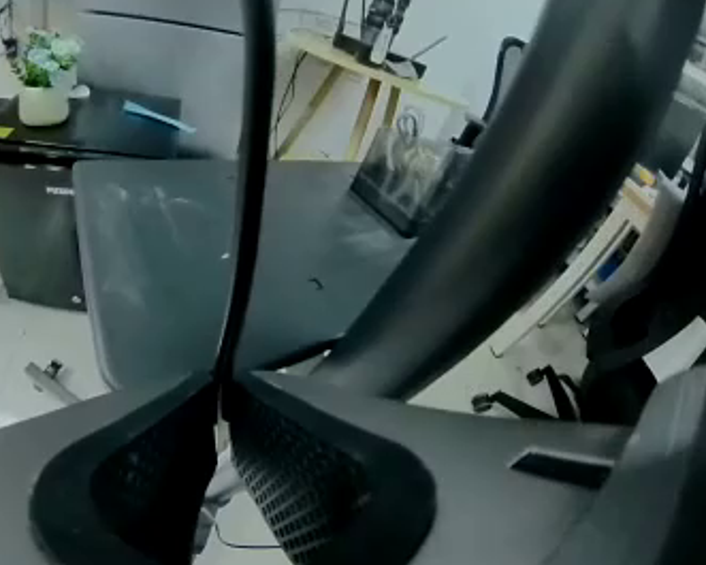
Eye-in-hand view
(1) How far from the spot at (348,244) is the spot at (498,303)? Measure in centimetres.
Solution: 19.1 centimetres
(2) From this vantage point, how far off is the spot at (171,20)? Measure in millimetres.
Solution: The spot at (171,20) sits about 547 millimetres away.
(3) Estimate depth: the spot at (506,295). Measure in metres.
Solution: The depth is 0.130 metres.
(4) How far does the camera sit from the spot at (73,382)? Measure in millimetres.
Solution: The camera is 570 millimetres from the spot at (73,382).
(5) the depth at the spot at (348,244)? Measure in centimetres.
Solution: Around 30.9 centimetres.
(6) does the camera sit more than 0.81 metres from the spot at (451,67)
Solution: yes
